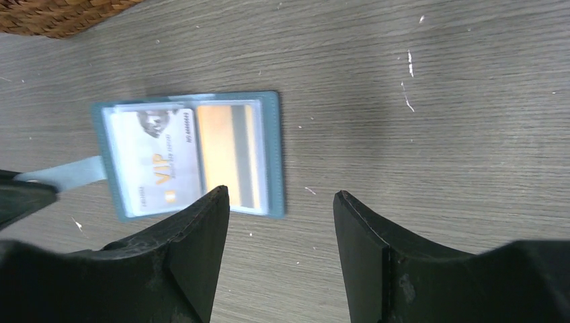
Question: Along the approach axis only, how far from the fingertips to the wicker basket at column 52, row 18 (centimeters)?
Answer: 16.4 centimeters

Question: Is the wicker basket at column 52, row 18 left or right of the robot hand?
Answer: left

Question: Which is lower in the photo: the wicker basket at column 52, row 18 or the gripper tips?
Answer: the gripper tips

